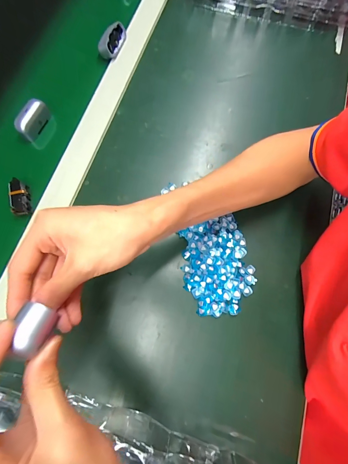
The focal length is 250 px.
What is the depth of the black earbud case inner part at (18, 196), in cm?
33.2
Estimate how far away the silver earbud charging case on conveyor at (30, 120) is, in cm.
36.3
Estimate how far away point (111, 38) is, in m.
0.39
